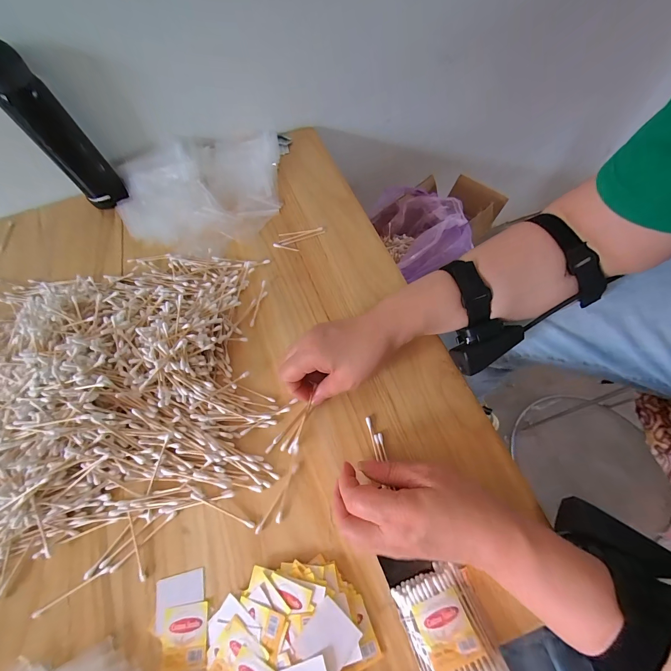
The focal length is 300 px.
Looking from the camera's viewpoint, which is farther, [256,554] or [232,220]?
[232,220]

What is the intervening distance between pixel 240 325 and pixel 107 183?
14.96 inches

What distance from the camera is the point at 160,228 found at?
19.32 inches

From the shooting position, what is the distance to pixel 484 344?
11.98 inches

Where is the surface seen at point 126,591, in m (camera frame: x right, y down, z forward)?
(-0.190, 0.232, 0.274)

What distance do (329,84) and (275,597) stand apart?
67.1 centimetres

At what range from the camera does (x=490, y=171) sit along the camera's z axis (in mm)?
857

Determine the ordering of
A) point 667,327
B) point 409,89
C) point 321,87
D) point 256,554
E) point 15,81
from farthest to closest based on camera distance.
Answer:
point 409,89 → point 321,87 → point 15,81 → point 667,327 → point 256,554

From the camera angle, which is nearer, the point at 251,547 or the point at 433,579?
the point at 433,579

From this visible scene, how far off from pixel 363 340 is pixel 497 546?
185mm

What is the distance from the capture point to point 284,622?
24.7cm

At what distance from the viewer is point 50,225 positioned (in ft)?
1.698

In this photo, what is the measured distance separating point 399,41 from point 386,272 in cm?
34.4

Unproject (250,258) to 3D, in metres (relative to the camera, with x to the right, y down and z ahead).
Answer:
(-0.128, -0.116, 0.453)

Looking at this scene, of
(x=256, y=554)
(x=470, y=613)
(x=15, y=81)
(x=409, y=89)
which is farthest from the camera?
(x=409, y=89)

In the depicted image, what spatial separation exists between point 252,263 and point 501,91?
2.222 feet

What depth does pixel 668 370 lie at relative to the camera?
0.333 m

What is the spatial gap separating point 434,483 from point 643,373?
30.7 cm

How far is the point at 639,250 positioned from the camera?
26.9 centimetres

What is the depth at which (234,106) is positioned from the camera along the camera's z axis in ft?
1.627

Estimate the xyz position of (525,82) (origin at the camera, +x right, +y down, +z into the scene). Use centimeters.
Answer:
(41.7, -55.3, 65.9)

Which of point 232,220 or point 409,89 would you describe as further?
point 409,89

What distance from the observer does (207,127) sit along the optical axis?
21.15 inches
